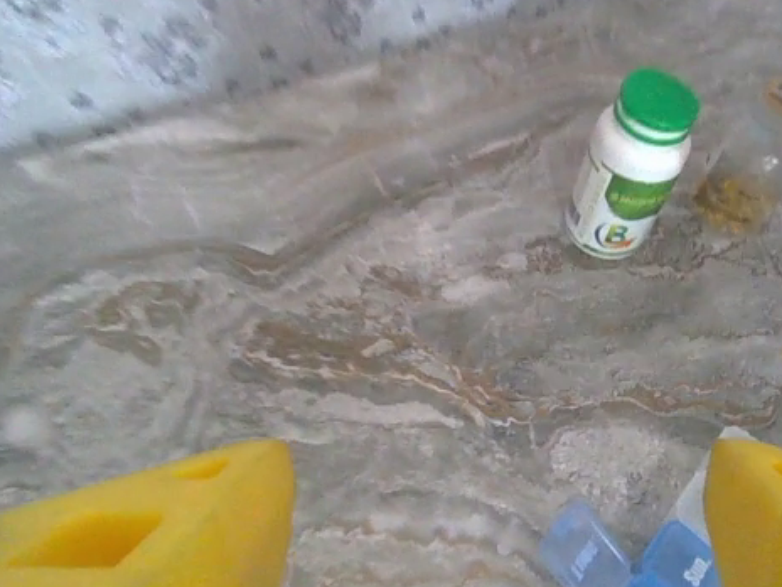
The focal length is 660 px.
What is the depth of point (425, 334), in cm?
34.7
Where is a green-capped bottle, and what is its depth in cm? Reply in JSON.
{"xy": [629, 169], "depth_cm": 33.5}
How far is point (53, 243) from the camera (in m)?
0.349
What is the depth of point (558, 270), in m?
0.385
